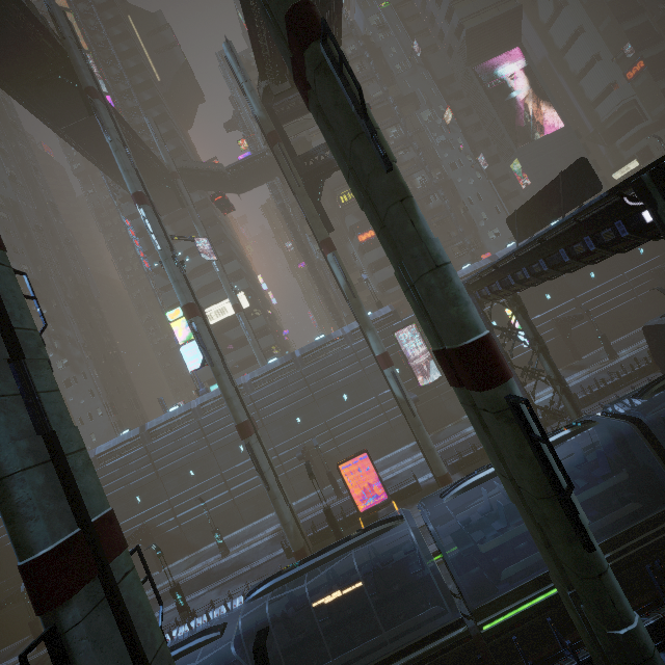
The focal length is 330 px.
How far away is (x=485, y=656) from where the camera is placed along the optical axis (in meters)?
11.6

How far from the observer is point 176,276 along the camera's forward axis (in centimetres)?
2327

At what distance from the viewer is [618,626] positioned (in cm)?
681

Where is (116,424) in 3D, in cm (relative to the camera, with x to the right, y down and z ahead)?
(-3267, 1393, 5038)

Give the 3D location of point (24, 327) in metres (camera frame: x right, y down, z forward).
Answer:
(-8.33, -0.13, 8.99)

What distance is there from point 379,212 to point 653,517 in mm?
13198

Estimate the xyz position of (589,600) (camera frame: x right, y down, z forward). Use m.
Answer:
(5.50, 5.72, 7.11)

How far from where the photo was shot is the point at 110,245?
3027 inches

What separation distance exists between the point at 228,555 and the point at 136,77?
65.8 meters

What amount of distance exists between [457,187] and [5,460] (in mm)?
56032

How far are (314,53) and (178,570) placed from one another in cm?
3971

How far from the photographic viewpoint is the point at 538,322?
35.7m

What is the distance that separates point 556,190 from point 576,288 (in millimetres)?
22012

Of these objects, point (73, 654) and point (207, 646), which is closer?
point (73, 654)

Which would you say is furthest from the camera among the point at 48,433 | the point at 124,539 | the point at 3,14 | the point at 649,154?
the point at 649,154

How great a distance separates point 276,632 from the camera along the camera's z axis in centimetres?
1223

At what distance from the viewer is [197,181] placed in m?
44.7

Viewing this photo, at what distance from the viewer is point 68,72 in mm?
25500

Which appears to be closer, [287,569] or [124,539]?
[124,539]

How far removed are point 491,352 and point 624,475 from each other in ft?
28.6

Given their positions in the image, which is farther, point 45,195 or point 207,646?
point 45,195

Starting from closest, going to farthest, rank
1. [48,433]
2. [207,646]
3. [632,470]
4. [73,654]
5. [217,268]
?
[73,654], [48,433], [632,470], [207,646], [217,268]

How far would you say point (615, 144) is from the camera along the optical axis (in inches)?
2474
